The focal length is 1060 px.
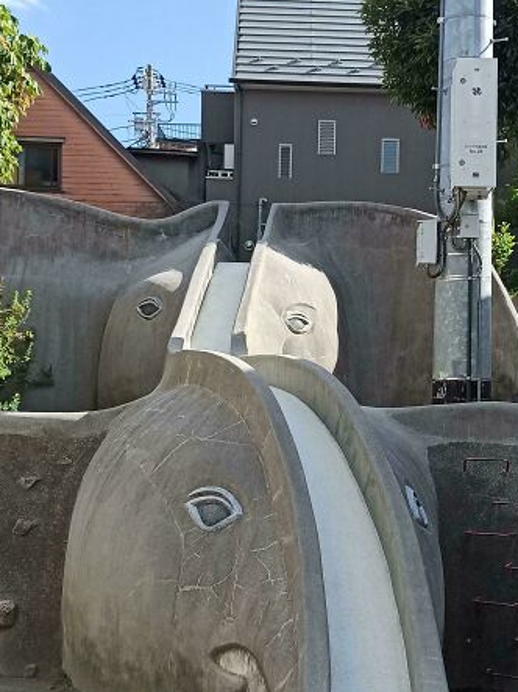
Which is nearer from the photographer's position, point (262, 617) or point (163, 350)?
point (262, 617)

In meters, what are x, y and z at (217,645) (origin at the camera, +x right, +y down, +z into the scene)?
(-0.29, 2.15, 7.58)

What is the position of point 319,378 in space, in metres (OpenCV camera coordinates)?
(0.57, 0.31, 10.04)

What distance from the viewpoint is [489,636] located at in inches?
358

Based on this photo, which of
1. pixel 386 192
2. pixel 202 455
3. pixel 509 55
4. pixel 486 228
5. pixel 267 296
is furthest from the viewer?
pixel 386 192

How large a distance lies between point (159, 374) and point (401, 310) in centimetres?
446

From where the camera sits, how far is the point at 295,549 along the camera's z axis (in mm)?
7095

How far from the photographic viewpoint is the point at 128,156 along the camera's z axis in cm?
3233

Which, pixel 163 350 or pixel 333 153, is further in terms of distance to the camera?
pixel 333 153

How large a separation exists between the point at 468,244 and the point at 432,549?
13.9 ft

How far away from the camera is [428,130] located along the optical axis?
29.6 metres

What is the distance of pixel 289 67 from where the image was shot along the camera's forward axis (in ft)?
102

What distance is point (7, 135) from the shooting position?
2679 centimetres

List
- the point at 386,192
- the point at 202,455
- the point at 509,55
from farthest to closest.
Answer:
the point at 386,192 > the point at 509,55 > the point at 202,455

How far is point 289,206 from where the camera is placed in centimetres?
1966

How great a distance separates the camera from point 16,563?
10.3 meters

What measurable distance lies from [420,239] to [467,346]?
1284 millimetres

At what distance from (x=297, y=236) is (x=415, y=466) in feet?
34.0

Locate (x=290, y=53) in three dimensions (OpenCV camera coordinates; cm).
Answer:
(97, -858, 3174)

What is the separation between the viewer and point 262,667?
709 cm

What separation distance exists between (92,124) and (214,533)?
25.6 metres

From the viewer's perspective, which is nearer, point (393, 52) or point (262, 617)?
point (262, 617)

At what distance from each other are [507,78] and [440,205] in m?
13.2
